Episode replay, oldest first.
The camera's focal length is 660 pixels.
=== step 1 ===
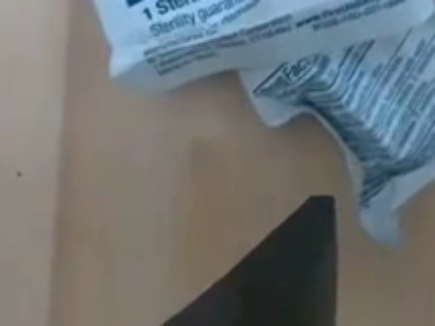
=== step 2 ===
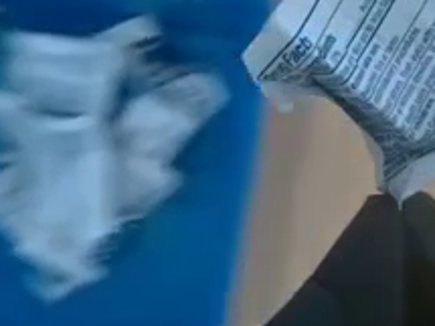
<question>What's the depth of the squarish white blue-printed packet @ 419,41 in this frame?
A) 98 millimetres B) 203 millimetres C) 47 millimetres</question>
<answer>A) 98 millimetres</answer>
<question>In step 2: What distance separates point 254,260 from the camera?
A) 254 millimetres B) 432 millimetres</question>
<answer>A) 254 millimetres</answer>
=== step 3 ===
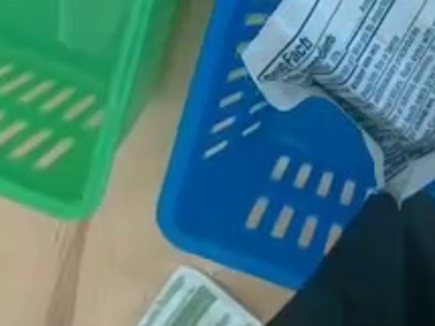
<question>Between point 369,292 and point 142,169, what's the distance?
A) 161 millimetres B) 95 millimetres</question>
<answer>A) 161 millimetres</answer>
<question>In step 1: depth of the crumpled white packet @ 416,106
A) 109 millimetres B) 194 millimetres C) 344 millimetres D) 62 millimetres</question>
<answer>A) 109 millimetres</answer>
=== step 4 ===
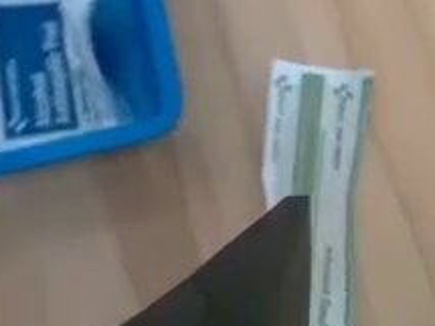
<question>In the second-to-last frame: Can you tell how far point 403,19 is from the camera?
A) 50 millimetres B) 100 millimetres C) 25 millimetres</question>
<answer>B) 100 millimetres</answer>
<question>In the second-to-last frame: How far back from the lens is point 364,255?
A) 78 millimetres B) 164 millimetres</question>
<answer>A) 78 millimetres</answer>
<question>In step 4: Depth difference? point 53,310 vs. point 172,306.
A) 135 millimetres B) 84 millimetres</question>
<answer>A) 135 millimetres</answer>
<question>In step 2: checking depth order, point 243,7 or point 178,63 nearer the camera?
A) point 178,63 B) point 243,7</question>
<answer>B) point 243,7</answer>
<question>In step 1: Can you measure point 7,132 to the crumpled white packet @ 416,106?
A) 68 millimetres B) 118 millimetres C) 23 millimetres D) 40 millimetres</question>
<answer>A) 68 millimetres</answer>
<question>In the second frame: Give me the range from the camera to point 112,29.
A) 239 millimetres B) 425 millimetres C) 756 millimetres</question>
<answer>A) 239 millimetres</answer>
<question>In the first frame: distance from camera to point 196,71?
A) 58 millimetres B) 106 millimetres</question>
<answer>B) 106 millimetres</answer>
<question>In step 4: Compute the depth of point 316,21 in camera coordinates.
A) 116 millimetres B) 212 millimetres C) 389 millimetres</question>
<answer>B) 212 millimetres</answer>
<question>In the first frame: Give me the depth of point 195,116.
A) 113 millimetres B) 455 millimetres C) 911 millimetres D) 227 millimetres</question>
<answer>A) 113 millimetres</answer>
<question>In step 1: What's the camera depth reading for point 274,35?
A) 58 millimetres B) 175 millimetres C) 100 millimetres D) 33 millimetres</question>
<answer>C) 100 millimetres</answer>
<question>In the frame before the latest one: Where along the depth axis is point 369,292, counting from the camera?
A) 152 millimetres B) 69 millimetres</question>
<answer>B) 69 millimetres</answer>
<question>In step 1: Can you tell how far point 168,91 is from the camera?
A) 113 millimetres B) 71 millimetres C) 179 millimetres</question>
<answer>A) 113 millimetres</answer>
